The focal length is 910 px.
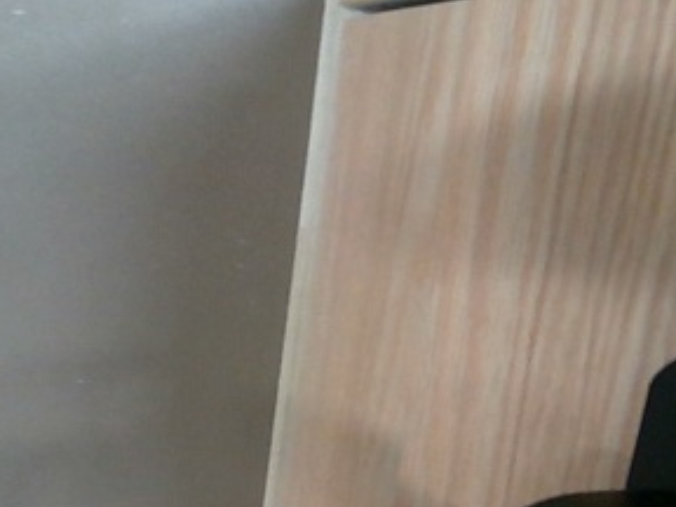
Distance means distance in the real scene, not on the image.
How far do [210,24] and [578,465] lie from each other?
0.751ft

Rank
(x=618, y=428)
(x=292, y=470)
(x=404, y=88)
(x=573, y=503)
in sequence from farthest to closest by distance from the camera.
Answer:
1. (x=292, y=470)
2. (x=404, y=88)
3. (x=618, y=428)
4. (x=573, y=503)

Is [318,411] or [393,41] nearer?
[393,41]

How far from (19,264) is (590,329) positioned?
0.230 metres

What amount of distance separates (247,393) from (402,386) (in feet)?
0.414

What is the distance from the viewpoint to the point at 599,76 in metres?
0.189

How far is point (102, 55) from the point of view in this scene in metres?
0.335

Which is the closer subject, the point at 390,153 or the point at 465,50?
the point at 465,50

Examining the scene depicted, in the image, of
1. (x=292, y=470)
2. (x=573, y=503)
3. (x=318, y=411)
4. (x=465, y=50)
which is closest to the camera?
(x=573, y=503)

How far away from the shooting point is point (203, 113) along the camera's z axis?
0.351m

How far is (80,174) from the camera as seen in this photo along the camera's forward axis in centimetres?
34.0

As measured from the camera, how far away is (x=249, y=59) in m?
0.353

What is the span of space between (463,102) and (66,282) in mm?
176

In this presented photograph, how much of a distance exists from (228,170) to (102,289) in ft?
0.223

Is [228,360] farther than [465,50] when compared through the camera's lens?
Yes

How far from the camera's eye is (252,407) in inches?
14.94

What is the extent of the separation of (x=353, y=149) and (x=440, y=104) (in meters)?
0.068

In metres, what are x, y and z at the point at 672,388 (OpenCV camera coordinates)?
(0.054, 0.022, 0.151)

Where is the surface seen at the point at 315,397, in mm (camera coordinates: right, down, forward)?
(-9, 55, 342)

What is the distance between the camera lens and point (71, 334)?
349mm

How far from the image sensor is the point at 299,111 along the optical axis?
1.192ft

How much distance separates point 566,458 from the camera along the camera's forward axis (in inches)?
7.25

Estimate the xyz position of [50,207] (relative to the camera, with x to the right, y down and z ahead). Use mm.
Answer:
(-109, -17, 338)
